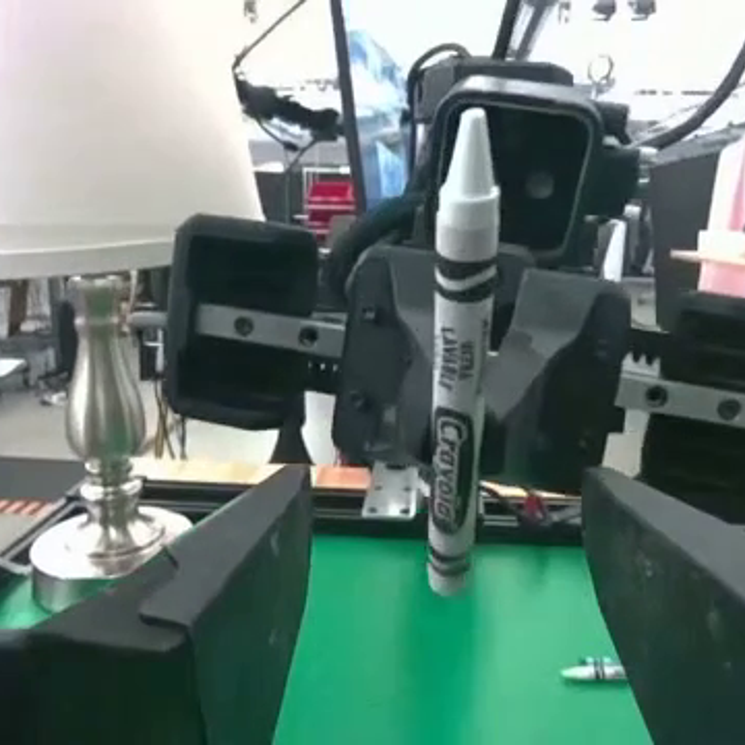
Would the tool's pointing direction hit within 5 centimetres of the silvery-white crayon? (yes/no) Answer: Yes
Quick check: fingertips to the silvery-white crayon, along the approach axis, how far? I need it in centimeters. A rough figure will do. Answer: 1 centimetre
